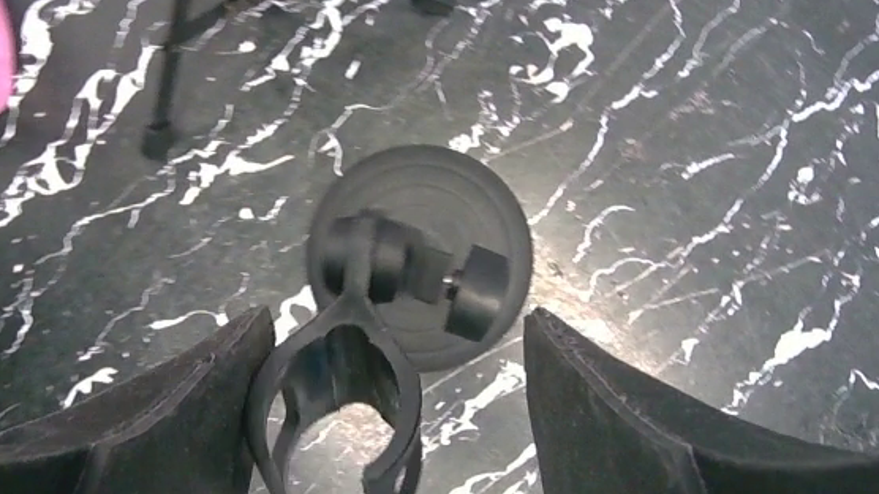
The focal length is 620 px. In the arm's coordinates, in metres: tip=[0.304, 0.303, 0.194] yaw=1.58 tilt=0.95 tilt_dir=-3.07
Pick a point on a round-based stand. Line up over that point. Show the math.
Round-based stand: pixel (435, 190)
Spot straight below the gripper: (396, 323)
Offset right in the image ≈ 0.005 m
Offset up in the image ≈ 0.059 m
Image right, in the arm's axes = (cos(yaw), sin(yaw)) = (cos(1.58), sin(1.58)) = (-0.009, 1.000)
Image up, in the arm's axes = (-sin(yaw), cos(yaw)) = (-1.000, -0.009)
Move = offset right * image right + offset up * image up = 0.005 * (-0.009, 1.000) + 0.059 * (-1.000, -0.009) = (-0.059, 0.004) m
Target = tip + move = (0.304, 0.303) + (-0.059, 0.004) = (0.245, 0.307) m
Length of the move = sqrt((-0.059)^2 + 0.004^2) = 0.059 m
Lined up before moving (within 0.02 m)? 0.059 >= 0.02, so no
